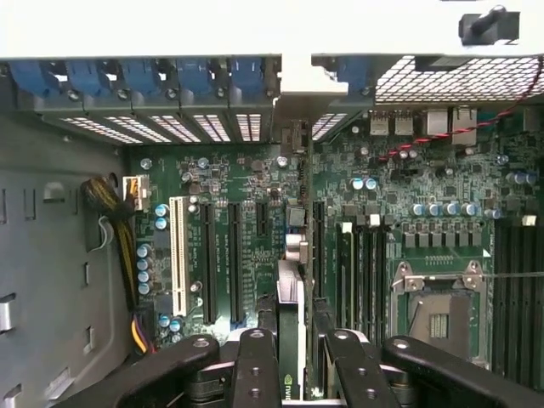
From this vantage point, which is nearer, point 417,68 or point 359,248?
point 417,68

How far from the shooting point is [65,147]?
0.173m

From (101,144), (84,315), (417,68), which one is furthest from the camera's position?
(101,144)

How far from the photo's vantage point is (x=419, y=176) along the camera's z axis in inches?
9.95

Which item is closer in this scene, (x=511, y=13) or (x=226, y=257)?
(x=511, y=13)

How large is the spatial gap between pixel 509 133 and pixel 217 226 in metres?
0.230

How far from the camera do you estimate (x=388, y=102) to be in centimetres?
21.2

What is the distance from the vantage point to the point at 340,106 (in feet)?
0.472

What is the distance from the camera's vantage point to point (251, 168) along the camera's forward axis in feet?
0.816

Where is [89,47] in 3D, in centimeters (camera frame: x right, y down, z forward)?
(-5.3, -4.7, 9.7)

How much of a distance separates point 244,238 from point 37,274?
13.2 centimetres

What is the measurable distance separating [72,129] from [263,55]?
12.1 centimetres

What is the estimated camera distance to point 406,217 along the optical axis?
25.4cm

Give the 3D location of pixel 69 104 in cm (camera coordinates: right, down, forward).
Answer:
(-8.4, -4.3, 13.8)

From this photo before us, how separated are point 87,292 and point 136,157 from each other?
3.98 inches

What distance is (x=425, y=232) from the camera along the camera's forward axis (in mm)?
255

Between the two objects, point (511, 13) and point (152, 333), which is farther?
point (152, 333)

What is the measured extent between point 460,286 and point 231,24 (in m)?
0.252

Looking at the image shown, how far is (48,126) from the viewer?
0.159 m

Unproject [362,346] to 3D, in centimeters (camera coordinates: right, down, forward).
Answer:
(2.7, 4.1, 9.8)

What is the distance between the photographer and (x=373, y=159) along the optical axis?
24.3 centimetres

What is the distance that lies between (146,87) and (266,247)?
15.0 centimetres

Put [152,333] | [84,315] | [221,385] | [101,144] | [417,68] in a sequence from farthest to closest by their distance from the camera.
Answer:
[152,333] → [101,144] → [84,315] → [417,68] → [221,385]
